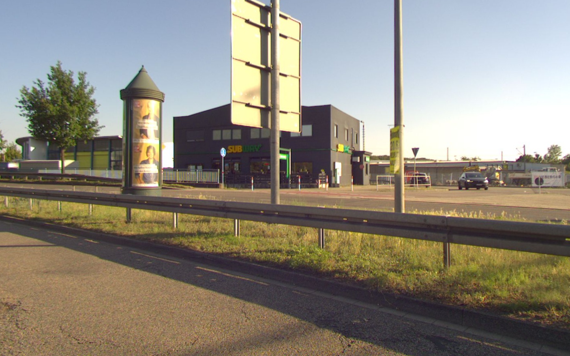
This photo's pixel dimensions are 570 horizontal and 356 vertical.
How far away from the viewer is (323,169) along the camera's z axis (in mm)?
36729

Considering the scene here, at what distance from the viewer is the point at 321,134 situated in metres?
36.8

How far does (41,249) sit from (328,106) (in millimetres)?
30817

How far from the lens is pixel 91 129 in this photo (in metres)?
36.2

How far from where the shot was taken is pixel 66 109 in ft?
112

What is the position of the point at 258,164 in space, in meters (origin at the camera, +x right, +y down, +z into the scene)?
(-2.91, -1.51, 45.41)

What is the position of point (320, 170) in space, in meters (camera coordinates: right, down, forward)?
(3.09, -0.59, 34.35)

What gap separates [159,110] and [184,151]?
27208mm

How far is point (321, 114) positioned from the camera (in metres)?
36.7

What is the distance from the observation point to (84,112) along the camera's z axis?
35596mm

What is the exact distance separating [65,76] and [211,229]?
32904mm

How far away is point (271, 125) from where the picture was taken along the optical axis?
10.2 m

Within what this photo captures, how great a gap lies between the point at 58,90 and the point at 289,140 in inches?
793

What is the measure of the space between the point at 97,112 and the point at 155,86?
2318 cm

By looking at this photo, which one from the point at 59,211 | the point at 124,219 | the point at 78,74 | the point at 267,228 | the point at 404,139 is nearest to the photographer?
the point at 404,139

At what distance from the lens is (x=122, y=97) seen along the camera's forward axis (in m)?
16.3

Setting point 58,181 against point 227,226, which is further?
point 58,181

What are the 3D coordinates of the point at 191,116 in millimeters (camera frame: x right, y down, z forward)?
(-9801, -6341, 42961)

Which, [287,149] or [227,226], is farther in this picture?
[287,149]

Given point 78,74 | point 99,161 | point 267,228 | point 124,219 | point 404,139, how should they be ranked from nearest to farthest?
point 404,139 → point 267,228 → point 124,219 → point 78,74 → point 99,161

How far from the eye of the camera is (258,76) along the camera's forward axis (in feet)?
32.5

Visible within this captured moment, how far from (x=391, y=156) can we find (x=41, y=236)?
26.4 feet
